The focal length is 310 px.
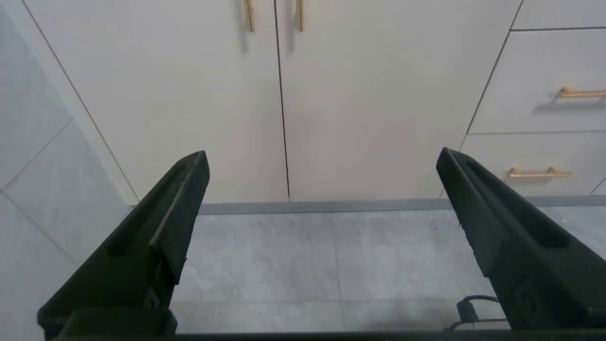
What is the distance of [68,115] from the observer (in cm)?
62.6

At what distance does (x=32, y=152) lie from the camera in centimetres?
54.0

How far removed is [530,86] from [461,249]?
463mm

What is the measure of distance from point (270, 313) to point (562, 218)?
3.037ft

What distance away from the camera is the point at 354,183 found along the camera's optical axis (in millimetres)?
827

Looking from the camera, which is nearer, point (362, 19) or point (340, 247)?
point (362, 19)

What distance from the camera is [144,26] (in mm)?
524

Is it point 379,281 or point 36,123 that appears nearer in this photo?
point 36,123

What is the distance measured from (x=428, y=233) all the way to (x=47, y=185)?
0.94 meters

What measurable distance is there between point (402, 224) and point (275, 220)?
15.42 inches

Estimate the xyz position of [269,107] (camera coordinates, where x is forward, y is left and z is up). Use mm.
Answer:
(650, 72, 141)

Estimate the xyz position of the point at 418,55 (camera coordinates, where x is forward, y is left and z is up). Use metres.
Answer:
(0.581, -0.217, 0.226)

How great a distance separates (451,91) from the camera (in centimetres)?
63.8

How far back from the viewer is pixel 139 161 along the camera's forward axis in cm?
73.5

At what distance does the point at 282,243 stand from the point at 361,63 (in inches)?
21.50

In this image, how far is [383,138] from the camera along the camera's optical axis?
2.367ft

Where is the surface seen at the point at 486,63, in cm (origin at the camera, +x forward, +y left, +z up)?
(59.8, -35.8, 21.7)

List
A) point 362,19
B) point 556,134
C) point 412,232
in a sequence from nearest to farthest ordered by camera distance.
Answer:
1. point 362,19
2. point 556,134
3. point 412,232

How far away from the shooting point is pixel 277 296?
31.08 inches

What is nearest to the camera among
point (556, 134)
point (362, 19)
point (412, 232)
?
point (362, 19)

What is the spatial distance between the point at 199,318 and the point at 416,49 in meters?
0.77

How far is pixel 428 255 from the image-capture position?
864mm

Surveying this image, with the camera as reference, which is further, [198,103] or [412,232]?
[412,232]
